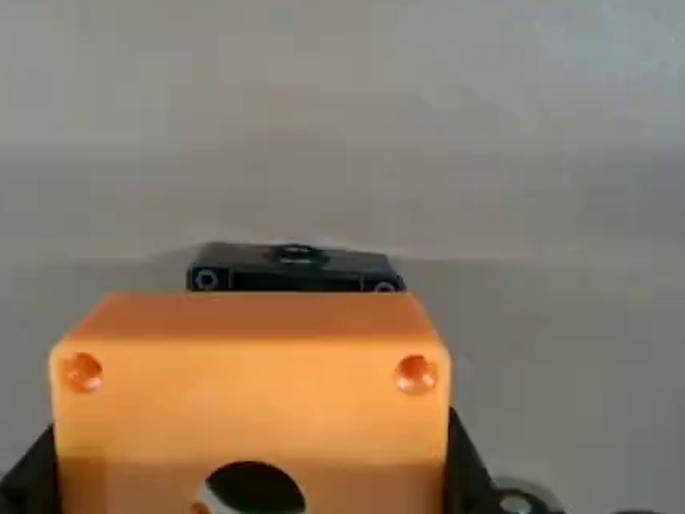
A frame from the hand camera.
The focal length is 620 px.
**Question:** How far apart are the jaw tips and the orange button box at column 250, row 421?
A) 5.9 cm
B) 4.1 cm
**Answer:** B) 4.1 cm

